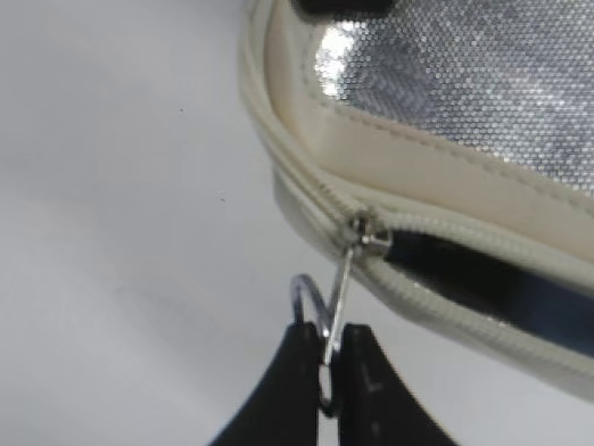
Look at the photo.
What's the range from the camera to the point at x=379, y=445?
7.6 cm
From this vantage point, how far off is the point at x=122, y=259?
31.4 cm
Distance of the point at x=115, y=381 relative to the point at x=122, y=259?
6.6 cm
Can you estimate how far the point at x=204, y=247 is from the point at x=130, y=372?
7.9 cm
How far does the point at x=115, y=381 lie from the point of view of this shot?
30.9 cm
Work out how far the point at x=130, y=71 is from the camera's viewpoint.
32.1 cm
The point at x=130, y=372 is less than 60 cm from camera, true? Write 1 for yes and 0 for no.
1
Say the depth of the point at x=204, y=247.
30.3 cm
